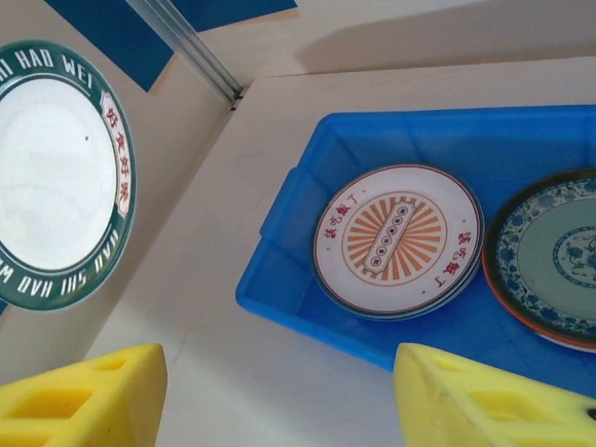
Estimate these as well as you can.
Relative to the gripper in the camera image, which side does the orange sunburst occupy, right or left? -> right
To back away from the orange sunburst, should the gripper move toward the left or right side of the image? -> left
